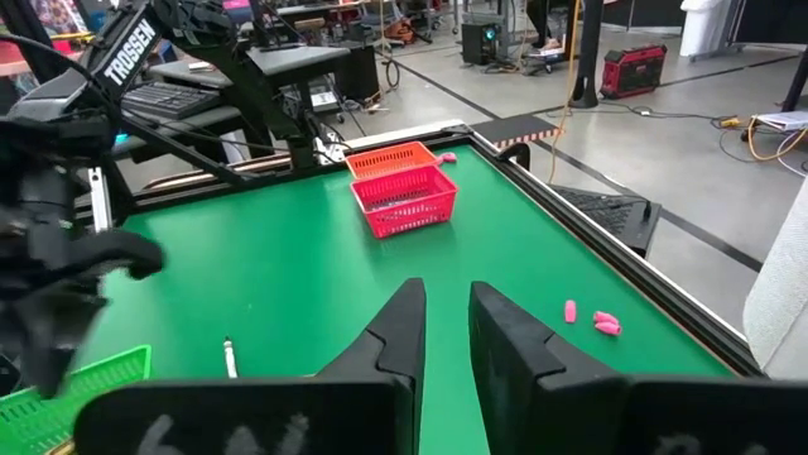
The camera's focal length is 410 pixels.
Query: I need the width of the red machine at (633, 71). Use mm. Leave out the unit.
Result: 497
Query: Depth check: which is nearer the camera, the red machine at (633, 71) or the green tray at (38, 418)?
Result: green tray
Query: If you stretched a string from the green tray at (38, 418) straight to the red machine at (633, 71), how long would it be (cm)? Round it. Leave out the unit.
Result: 403
